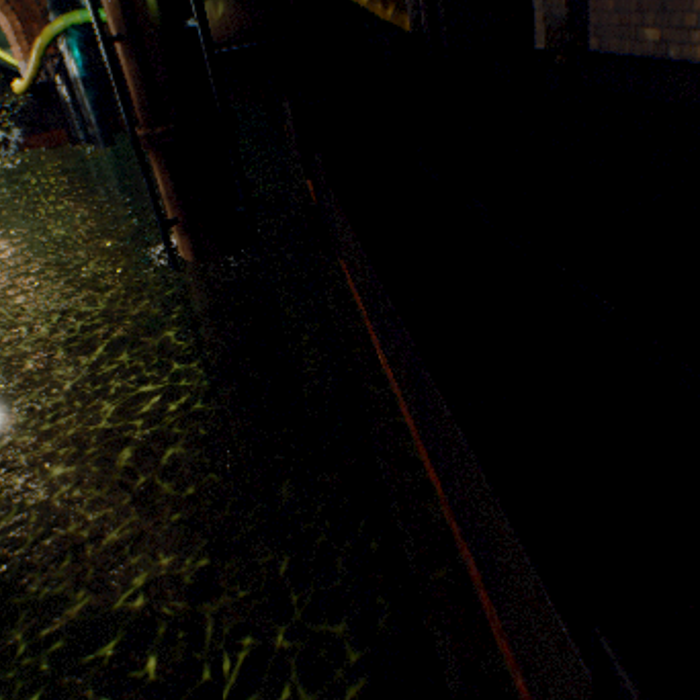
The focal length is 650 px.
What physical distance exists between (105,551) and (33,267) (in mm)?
15153

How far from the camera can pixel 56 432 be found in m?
13.3

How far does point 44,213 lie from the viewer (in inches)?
873

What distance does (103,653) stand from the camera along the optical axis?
26.9ft

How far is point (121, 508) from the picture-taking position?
35.8ft

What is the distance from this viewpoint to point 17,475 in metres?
12.0

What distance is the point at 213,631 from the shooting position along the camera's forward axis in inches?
324

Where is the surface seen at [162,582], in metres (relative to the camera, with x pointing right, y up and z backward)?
(-2.72, -3.32, -9.28)

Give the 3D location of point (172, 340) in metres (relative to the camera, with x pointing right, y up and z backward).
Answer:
(-4.52, 0.24, -16.21)

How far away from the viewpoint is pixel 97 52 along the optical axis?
2213 cm

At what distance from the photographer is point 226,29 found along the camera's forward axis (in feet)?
42.4

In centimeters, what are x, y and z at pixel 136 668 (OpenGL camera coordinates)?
(-266, -390, -794)

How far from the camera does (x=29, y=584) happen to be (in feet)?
31.8
